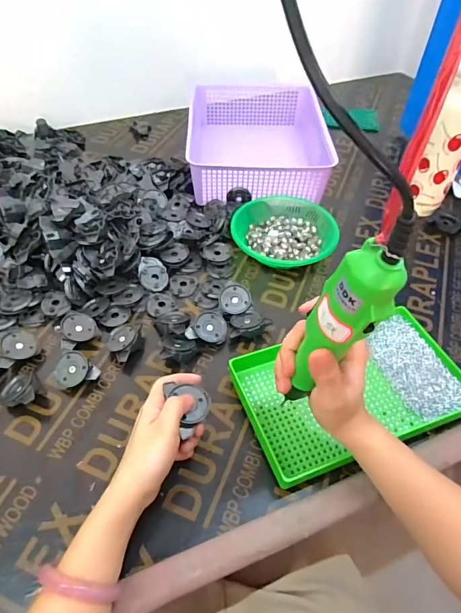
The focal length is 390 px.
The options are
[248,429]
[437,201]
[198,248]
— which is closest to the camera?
[248,429]

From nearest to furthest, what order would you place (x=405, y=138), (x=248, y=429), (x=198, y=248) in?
(x=248, y=429) < (x=198, y=248) < (x=405, y=138)

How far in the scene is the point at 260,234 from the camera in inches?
25.12

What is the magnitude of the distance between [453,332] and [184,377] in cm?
37.3

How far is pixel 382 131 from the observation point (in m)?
0.923

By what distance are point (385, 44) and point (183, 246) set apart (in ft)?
2.930

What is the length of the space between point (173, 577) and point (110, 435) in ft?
0.513

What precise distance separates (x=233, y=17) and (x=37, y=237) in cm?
84.5

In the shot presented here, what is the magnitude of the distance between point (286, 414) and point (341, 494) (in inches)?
3.80

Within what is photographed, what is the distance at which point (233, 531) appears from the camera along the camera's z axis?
0.361 m

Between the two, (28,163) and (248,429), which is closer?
(248,429)

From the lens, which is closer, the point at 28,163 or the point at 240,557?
the point at 240,557

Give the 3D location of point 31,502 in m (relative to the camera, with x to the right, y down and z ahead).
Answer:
(-0.200, 0.197, 0.375)

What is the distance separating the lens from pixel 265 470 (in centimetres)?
40.1

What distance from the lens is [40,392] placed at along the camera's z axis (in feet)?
1.482

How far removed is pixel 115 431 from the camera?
42.6cm

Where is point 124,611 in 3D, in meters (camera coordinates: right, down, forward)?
(-0.089, 0.257, 0.311)

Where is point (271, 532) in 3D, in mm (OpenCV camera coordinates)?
(39, 215, 358)

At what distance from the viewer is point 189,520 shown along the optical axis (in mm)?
367

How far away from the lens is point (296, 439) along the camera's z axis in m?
0.414

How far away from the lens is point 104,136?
2.913 ft

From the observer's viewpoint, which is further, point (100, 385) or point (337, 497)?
point (100, 385)

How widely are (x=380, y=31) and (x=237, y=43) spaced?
371 millimetres
